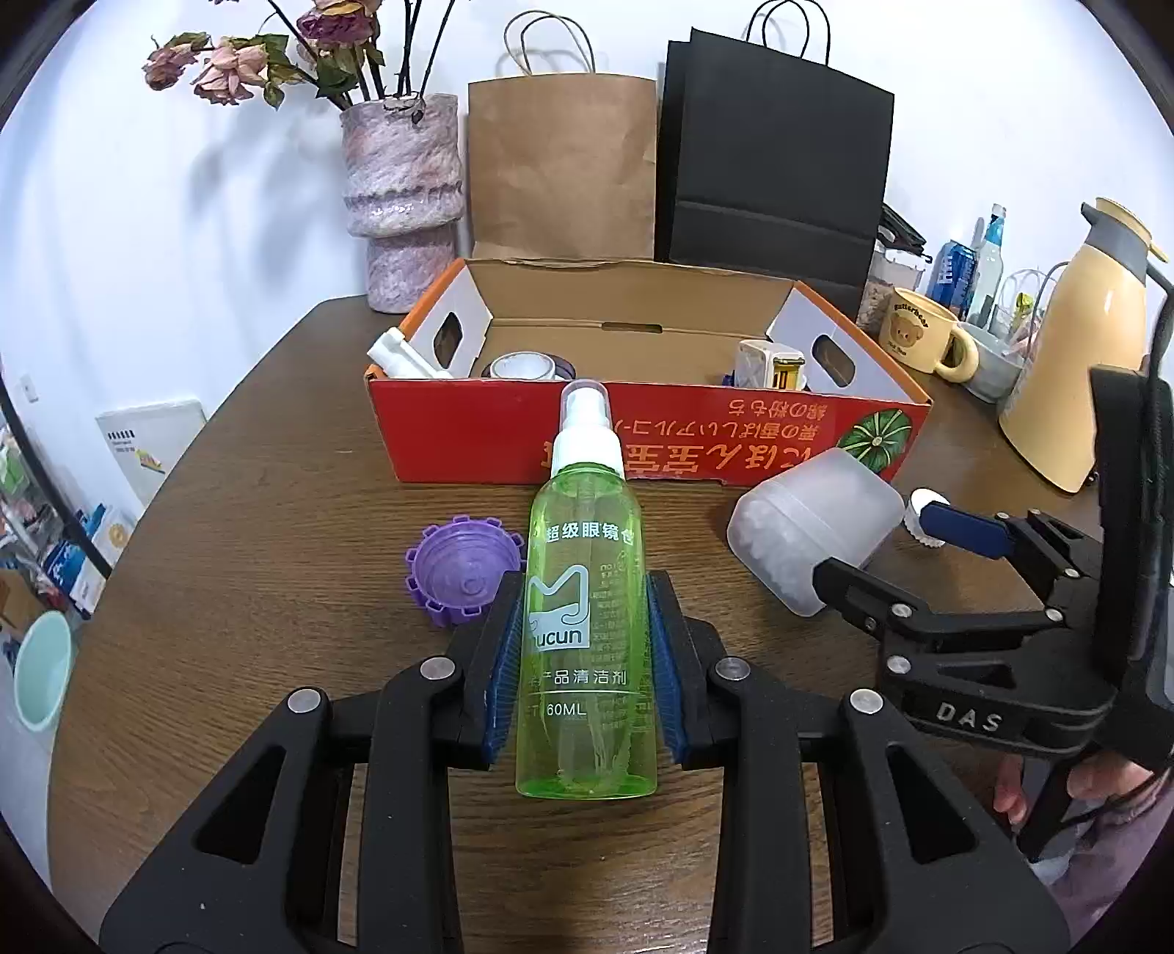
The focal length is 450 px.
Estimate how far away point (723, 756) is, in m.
0.06
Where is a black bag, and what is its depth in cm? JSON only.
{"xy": [772, 153], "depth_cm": 34.9}
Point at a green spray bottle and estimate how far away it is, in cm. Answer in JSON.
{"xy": [585, 693], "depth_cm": 8.5}
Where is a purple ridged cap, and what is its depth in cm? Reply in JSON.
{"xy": [458, 561], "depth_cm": 18.9}
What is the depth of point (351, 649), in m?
0.17
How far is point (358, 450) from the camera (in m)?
0.27
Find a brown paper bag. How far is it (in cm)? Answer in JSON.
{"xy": [560, 147], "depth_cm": 38.3}
